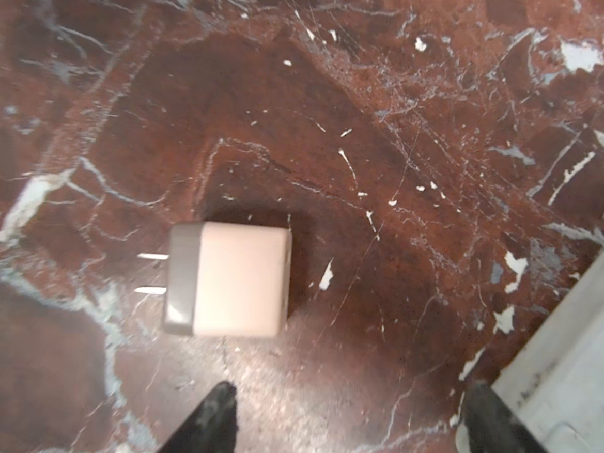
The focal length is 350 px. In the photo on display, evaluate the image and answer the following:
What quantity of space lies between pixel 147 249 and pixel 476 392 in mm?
146

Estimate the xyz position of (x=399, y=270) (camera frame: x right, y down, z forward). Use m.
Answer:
(0.046, 0.019, 0.158)

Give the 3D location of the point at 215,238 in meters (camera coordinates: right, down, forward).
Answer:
(-0.032, 0.004, 0.142)

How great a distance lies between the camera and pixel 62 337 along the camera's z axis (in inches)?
6.95

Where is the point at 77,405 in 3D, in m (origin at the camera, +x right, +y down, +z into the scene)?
(-0.097, 0.073, 0.175)

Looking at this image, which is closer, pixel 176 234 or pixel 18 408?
pixel 176 234

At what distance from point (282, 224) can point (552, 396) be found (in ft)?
0.408

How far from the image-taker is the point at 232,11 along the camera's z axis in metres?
0.170

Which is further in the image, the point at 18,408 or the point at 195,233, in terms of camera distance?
the point at 18,408

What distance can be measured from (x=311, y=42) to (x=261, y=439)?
0.565 feet

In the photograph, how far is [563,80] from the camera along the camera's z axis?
0.150 meters

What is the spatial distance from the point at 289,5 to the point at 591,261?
0.183m

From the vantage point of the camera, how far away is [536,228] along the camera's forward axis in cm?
15.0

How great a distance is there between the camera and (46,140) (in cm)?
18.0

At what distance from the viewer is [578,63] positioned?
0.149 metres

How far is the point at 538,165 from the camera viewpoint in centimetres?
15.1

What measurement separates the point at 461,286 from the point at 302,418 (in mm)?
90

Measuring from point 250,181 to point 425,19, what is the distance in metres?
0.113

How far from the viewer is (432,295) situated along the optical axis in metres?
0.156

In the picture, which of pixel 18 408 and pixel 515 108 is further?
pixel 18 408

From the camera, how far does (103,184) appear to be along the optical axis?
6.93 inches
